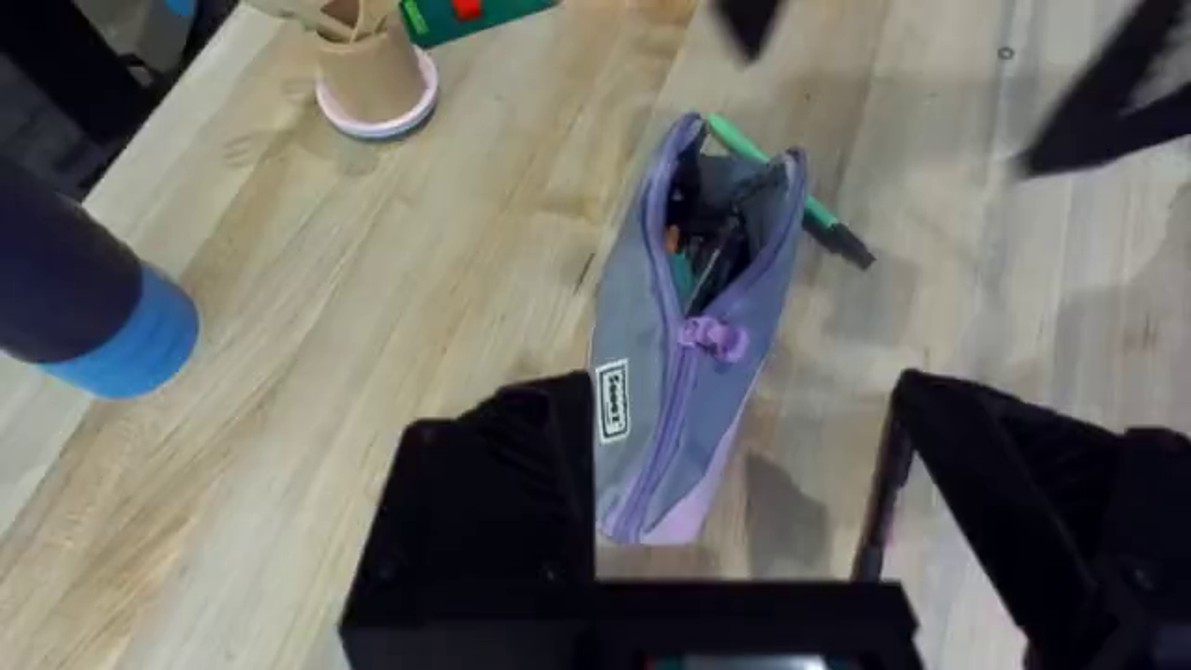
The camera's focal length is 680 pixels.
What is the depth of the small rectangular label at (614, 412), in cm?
34.0
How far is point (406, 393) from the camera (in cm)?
38.9
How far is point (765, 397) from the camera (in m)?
0.393
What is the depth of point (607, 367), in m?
0.342
